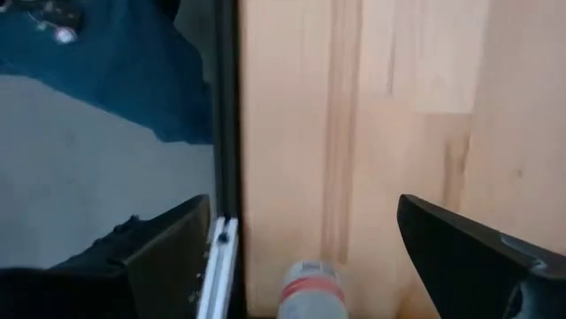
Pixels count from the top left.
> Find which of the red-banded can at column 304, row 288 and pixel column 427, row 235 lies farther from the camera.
the red-banded can at column 304, row 288
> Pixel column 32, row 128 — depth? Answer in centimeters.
75 centimeters
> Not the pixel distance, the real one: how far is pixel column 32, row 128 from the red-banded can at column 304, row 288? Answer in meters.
0.88 meters
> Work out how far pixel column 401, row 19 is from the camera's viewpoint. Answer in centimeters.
22 centimeters
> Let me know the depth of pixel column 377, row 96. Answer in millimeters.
233 millimeters
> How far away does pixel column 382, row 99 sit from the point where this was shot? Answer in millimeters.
234 millimeters
